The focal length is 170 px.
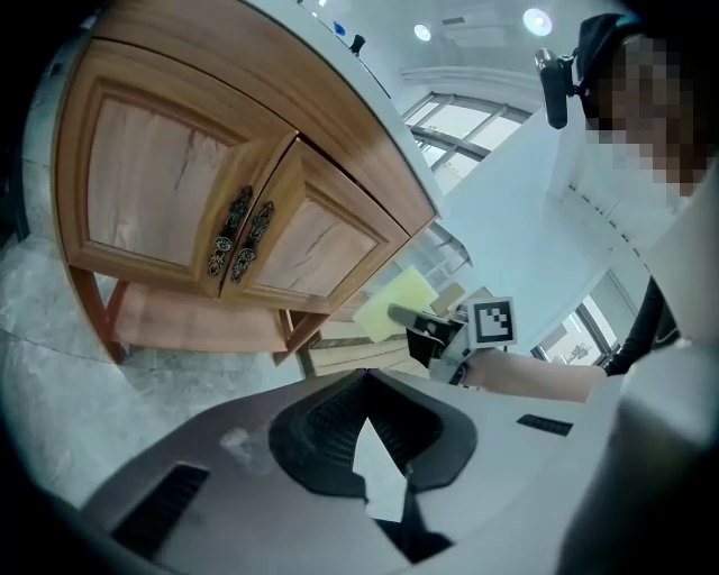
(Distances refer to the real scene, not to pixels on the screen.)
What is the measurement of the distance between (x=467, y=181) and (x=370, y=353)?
2.908 meters

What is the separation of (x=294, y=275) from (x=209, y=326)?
370 millimetres

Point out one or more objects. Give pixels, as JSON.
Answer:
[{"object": "doors", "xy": [169, 181]}]

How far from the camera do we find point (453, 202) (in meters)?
2.298

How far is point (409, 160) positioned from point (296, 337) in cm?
57.2

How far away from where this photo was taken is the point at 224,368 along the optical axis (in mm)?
450

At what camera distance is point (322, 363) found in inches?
26.81

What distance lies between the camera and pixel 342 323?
0.800 m

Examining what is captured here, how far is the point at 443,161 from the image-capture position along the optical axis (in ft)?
9.334

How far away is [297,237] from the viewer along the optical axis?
0.242m

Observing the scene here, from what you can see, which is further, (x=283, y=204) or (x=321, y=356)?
(x=321, y=356)

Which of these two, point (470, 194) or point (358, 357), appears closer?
point (358, 357)

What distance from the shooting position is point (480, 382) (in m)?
0.199

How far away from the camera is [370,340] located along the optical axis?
97.7cm

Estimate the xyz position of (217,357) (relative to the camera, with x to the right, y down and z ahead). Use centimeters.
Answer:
(-49.6, 23.9, 45.2)

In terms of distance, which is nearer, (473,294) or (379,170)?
(379,170)

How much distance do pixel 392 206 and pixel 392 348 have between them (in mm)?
1108

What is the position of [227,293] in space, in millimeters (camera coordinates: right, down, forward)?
(-230, 10, 245)
